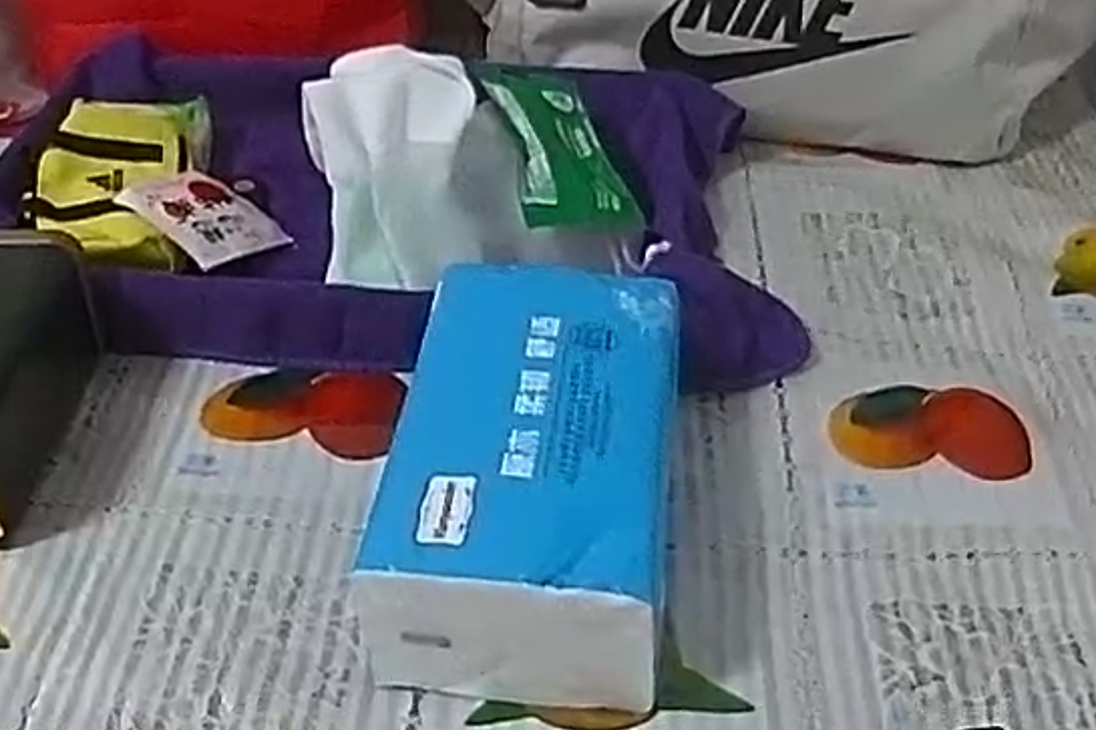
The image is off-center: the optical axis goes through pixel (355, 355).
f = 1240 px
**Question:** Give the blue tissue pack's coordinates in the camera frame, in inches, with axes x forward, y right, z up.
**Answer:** (13.9, 1.4, -1.9)

